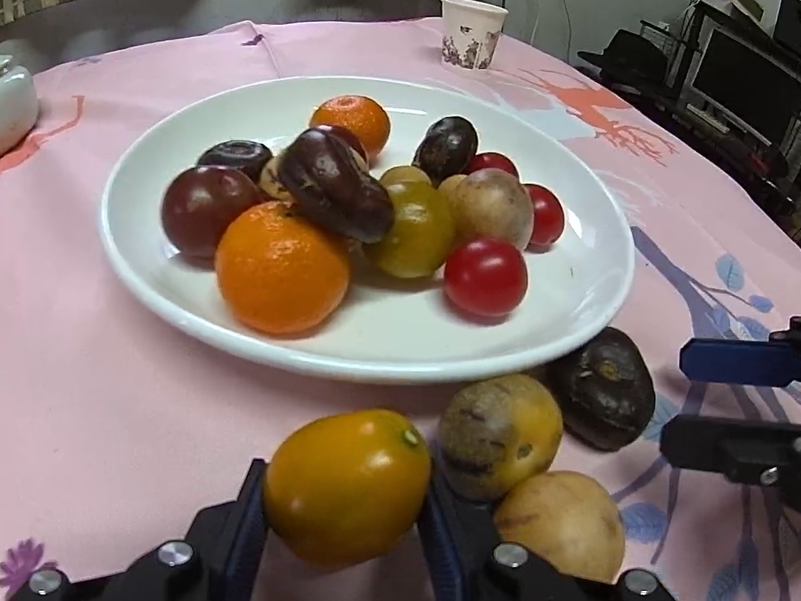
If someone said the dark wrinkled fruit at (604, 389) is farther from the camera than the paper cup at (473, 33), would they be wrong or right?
wrong

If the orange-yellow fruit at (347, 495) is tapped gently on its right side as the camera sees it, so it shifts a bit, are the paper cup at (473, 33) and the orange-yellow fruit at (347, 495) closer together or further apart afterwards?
further apart

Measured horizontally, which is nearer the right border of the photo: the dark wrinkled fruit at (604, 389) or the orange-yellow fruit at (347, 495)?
the dark wrinkled fruit

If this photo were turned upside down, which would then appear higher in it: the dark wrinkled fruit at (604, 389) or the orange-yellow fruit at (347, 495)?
the orange-yellow fruit

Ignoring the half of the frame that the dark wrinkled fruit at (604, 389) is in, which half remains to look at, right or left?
left

